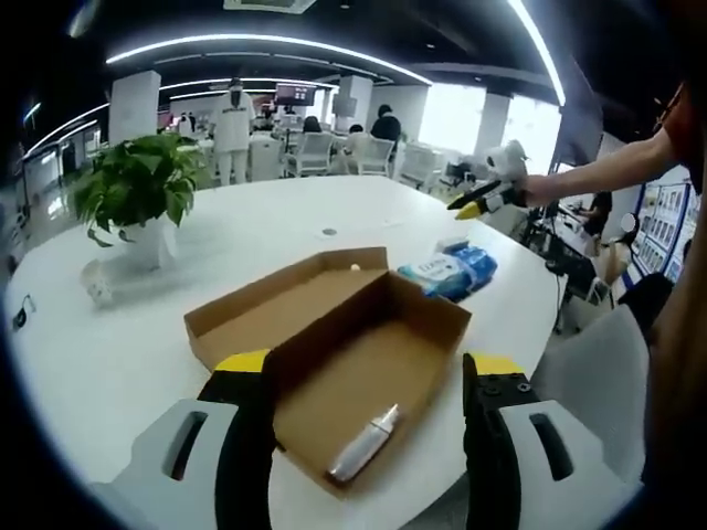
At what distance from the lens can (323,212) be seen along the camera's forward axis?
2.498ft

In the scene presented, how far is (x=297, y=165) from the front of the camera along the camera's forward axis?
2.76 meters

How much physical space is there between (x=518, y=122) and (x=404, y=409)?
5.64 meters

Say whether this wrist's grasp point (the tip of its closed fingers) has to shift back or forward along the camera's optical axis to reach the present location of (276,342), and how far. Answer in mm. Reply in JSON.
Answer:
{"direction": "forward", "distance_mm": 127}

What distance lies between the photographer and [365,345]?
345 mm

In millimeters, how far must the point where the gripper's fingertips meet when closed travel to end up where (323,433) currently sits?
190

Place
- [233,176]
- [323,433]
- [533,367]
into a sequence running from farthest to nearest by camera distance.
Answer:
1. [233,176]
2. [533,367]
3. [323,433]

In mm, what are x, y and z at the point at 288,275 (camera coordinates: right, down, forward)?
(-133, 35, 403)

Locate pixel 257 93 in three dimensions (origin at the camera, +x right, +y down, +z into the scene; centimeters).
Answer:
(-274.1, -422.3, 453.9)

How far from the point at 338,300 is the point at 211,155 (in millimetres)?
3070

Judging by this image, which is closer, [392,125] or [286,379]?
[286,379]

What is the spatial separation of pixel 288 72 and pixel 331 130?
328.8cm

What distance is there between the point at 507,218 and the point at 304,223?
7.152ft

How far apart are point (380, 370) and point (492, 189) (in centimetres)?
40.0

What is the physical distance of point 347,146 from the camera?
10.399 ft

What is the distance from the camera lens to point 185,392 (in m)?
0.20

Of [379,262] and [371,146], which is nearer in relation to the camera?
[379,262]

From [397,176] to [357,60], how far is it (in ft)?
11.25

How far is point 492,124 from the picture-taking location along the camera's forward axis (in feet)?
13.36

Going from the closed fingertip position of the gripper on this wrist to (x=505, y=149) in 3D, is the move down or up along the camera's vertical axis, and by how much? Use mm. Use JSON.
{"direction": "up", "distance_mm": 248}

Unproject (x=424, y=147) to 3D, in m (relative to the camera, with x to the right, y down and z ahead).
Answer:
(1.027, -1.819, 3.539)

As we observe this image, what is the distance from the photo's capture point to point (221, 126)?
1.97 m

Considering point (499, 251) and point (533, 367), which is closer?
point (533, 367)

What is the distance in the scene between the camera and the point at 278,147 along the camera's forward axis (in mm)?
2852

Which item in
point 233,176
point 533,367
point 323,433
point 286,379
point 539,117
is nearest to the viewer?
point 323,433

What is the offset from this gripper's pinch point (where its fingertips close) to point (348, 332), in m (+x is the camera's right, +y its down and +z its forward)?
(-0.020, 0.068, 0.222)

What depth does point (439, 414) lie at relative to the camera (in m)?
0.25
